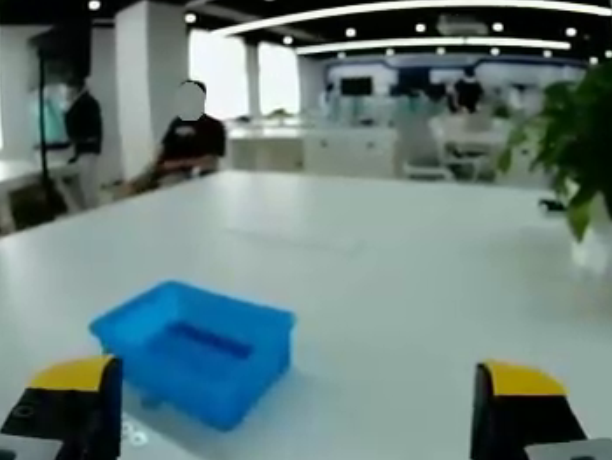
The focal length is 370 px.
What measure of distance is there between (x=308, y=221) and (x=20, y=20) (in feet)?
14.928

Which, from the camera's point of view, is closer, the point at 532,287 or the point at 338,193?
the point at 532,287

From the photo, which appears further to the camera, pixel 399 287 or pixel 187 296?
pixel 399 287

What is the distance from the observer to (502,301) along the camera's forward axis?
425 mm

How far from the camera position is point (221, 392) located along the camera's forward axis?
24.5 cm

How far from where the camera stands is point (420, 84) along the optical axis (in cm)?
489.8

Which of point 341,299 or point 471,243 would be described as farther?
point 471,243

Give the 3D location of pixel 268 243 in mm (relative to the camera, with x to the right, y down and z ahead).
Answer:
(-68, 26, 668)

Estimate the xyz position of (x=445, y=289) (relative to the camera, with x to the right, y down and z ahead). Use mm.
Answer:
(187, 84, 473)

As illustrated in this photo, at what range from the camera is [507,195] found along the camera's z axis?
0.909 m

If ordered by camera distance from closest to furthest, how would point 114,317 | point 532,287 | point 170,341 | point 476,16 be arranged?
1. point 114,317
2. point 170,341
3. point 532,287
4. point 476,16

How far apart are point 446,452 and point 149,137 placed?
13.585 feet

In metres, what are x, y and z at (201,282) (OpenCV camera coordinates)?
(-0.150, 0.079, 0.523)

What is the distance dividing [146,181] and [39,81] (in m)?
1.015

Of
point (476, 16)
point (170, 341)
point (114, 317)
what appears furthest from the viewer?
point (476, 16)

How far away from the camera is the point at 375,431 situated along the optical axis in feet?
0.856

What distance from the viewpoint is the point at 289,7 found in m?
4.560

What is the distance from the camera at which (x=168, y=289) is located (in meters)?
0.394

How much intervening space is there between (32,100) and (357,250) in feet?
7.008

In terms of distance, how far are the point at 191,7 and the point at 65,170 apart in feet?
10.731

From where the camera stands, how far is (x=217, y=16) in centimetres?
447.0

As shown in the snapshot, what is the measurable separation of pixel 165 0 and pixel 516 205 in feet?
14.034

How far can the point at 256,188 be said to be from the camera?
1121mm
